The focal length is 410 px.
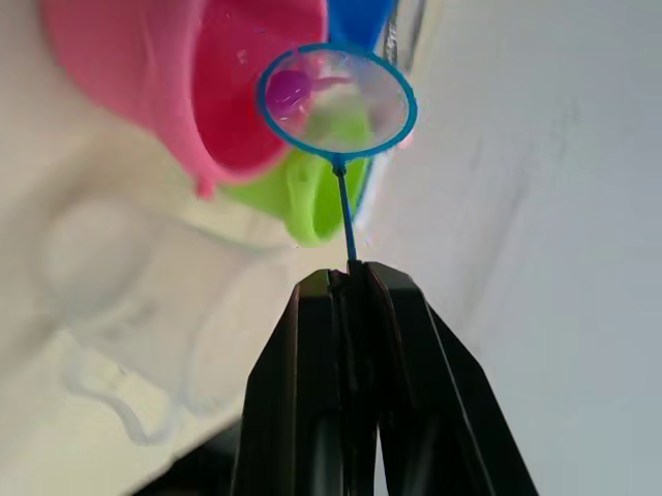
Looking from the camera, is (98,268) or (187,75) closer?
(187,75)

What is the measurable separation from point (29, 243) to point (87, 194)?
37 millimetres

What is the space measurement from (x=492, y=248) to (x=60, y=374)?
626mm

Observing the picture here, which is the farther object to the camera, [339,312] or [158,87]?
[158,87]

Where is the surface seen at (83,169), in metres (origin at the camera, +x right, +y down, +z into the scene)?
(-0.128, -0.039, 0.208)

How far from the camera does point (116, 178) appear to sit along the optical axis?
225 millimetres

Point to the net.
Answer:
(337, 102)

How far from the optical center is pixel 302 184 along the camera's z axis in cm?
25.3

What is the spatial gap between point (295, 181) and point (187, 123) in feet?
0.343

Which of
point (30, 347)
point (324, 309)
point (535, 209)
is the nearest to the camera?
point (324, 309)

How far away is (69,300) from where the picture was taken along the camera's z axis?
22.8 centimetres

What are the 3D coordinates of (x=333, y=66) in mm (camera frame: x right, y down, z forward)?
(2, -84, 189)

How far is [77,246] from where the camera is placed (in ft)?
0.727

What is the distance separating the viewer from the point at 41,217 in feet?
0.657

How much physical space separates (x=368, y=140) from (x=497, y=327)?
1.991 feet

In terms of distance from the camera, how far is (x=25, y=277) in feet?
0.669

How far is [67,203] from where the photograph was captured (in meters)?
0.209

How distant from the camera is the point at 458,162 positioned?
0.686 metres

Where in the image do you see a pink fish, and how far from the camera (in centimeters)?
(287, 92), 17.5 centimeters
